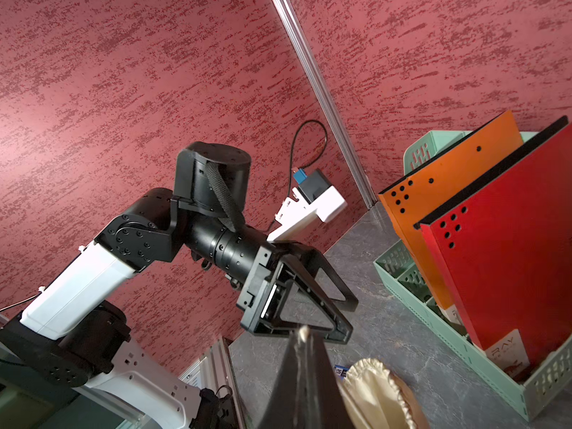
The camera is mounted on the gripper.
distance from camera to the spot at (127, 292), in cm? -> 70.8cm.
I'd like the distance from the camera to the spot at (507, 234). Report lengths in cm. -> 28.7cm.
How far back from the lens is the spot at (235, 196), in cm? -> 26.0cm.
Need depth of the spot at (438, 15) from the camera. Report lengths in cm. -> 40.7cm.
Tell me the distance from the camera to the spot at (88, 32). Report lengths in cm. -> 56.7cm.
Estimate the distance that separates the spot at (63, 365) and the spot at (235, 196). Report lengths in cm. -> 30.7cm.
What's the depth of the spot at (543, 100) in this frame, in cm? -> 35.8cm.
